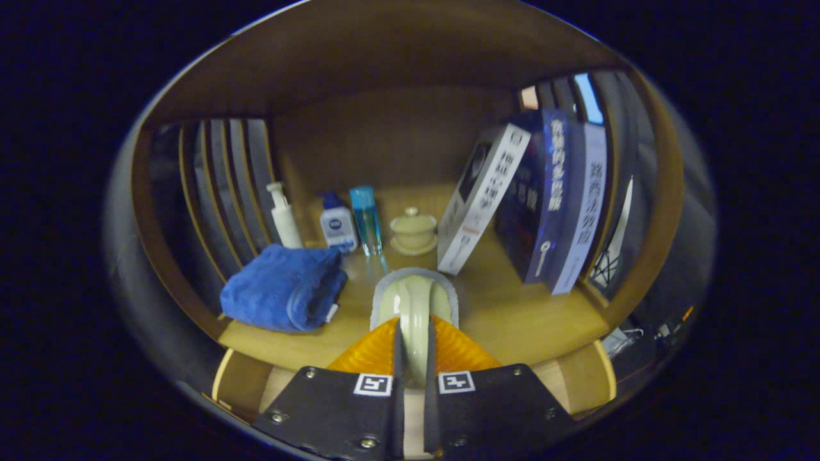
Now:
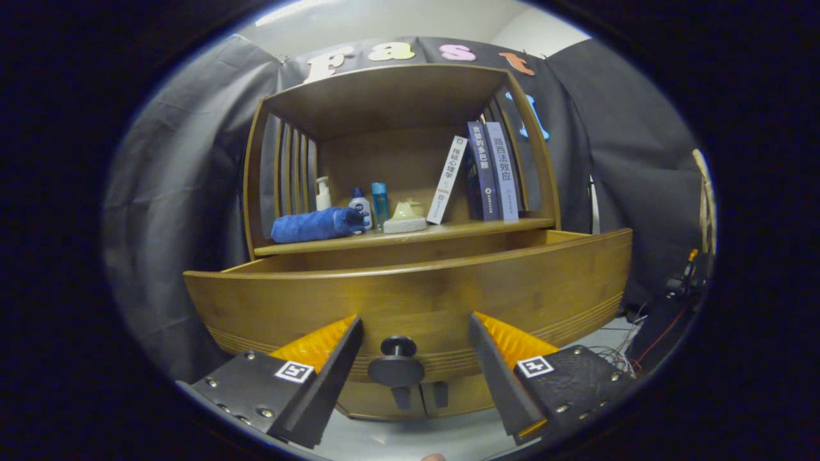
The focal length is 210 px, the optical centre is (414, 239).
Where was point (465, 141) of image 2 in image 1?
[526, 138]
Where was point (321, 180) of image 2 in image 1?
[275, 188]
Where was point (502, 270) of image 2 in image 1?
out of view
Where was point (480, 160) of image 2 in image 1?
[551, 193]
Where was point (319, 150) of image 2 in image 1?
[271, 131]
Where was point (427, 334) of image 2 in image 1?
out of view
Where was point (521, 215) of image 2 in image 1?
[577, 285]
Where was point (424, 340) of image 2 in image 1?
out of view
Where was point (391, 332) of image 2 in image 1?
out of view
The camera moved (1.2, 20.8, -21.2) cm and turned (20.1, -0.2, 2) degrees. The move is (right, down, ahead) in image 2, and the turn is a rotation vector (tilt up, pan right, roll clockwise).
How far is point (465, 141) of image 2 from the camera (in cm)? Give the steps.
Match in image 1: (526, 138)
Lens distortion: too large to triangulate
Depth by eye ≈ 45.3 cm
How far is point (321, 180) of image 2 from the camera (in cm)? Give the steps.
Match in image 1: (275, 188)
Lens distortion: too large to triangulate
Depth by eye ≈ 53.6 cm
